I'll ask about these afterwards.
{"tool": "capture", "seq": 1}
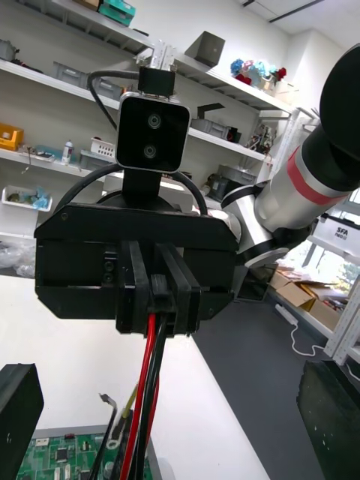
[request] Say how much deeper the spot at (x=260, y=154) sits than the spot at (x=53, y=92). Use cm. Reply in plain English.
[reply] 57 cm farther.
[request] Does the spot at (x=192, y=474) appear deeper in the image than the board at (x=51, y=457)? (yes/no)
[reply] Yes.
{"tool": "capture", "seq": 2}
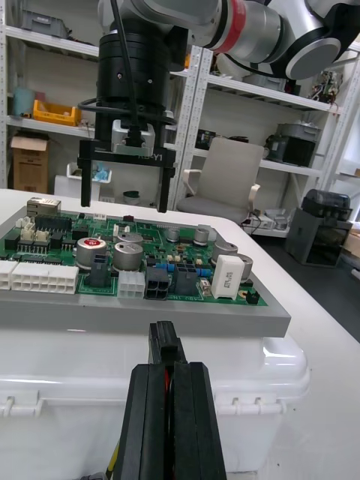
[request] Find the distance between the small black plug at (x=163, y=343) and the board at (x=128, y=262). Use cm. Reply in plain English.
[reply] About 8 cm.
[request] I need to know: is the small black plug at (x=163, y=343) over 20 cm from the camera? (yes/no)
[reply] No.
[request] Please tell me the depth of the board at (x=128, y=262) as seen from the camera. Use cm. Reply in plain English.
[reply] I'd estimate 18 cm.
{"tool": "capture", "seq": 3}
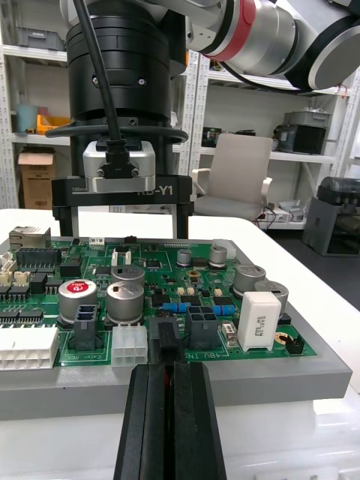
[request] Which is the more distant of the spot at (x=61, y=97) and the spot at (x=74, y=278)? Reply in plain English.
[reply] The farther one is the spot at (x=61, y=97).
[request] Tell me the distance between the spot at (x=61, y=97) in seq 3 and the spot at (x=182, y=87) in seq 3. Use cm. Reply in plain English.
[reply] About 108 cm apart.
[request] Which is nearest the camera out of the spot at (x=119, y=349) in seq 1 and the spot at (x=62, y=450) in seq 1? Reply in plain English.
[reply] Should be the spot at (x=62, y=450) in seq 1.
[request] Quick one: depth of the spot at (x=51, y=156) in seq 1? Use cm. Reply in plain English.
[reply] Depth: 244 cm.
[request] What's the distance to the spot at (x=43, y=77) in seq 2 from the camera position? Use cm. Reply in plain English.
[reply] 252 cm.
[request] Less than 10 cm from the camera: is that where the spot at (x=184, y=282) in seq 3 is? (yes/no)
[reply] No.
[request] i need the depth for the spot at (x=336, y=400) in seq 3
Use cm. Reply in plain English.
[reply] 15 cm from the camera.
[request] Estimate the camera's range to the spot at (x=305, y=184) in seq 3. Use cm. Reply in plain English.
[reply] Estimated at 337 cm.
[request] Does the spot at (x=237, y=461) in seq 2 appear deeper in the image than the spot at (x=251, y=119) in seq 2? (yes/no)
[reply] No.
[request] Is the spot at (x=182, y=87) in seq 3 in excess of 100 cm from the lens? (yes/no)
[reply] Yes.
